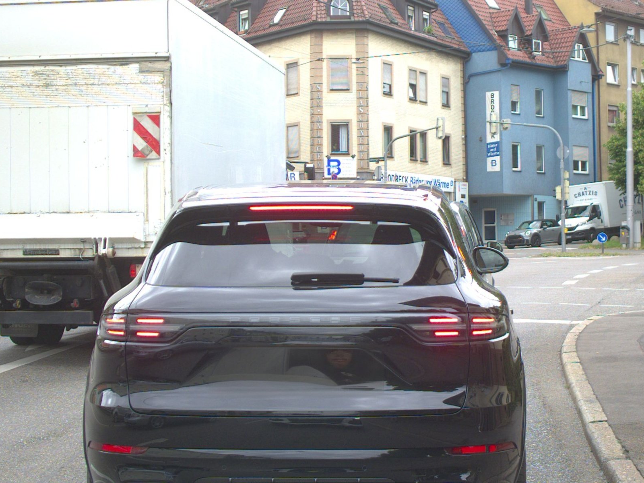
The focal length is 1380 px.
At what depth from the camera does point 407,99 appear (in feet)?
235

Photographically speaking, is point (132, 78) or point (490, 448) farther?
point (132, 78)

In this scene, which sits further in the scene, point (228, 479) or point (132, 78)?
point (132, 78)

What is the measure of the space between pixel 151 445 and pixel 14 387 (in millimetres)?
6511

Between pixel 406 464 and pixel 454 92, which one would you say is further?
pixel 454 92

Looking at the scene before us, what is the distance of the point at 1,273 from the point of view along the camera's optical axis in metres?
12.9

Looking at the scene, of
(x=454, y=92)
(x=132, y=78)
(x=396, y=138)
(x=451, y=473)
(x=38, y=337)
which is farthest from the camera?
(x=454, y=92)

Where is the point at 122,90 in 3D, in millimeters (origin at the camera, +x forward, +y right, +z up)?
(12772, -1840, 1387)

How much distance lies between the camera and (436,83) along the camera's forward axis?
7460 cm

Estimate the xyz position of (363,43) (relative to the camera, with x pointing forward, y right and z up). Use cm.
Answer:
(6907, 208, 985)

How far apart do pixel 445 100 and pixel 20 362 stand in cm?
6317

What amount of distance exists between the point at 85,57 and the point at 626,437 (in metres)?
6.56

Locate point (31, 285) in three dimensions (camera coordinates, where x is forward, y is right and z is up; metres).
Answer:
(13.17, -2.77, -0.41)

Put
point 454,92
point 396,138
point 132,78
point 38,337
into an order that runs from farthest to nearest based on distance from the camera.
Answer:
point 454,92 > point 396,138 > point 38,337 > point 132,78

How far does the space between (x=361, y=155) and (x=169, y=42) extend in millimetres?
56426

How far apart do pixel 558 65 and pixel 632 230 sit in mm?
19326

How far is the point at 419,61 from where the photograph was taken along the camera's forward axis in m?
72.9

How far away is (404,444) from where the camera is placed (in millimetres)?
5537

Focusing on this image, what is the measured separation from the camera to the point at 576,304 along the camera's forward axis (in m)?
21.9

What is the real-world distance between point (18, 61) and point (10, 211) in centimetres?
140

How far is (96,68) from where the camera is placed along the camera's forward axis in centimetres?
1277

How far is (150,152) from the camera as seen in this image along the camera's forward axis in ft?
41.8

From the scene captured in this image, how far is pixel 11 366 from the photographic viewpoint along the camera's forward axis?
13.1m
